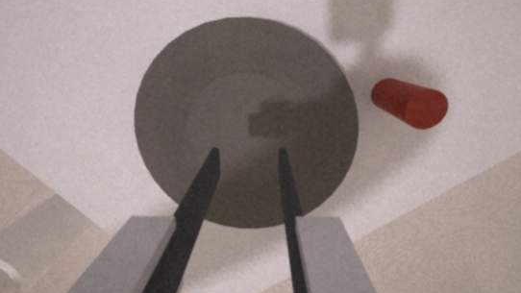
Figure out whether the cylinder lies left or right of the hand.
Right, I think.
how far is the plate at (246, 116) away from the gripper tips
Roughly 0.081 meters.
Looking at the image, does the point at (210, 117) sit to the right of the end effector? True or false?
false
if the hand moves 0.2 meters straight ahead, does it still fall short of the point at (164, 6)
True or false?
false
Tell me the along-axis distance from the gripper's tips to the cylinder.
The cylinder: 0.015 meters.
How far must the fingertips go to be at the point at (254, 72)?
About 0.096 meters.
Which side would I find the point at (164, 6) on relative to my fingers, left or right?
left
